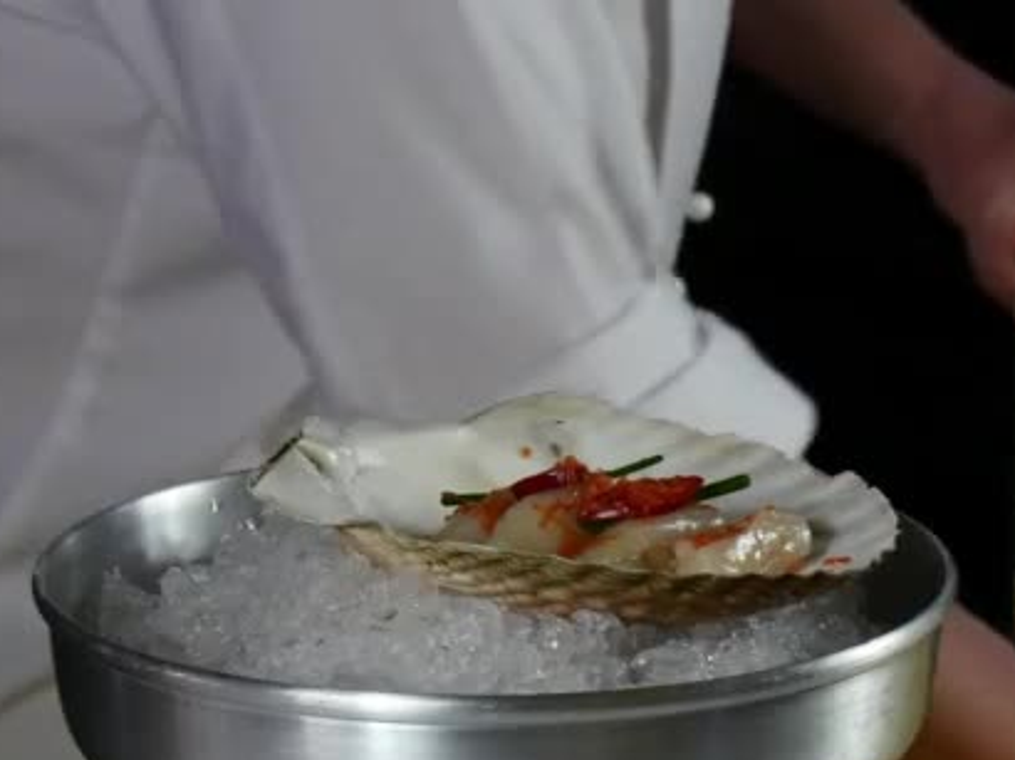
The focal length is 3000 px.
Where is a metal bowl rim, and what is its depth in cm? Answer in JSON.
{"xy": [476, 701], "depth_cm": 53.6}
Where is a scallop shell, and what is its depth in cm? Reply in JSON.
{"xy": [526, 444], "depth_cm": 69.1}
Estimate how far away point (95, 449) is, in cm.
93.1
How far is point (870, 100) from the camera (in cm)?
121.9
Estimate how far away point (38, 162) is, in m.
0.894
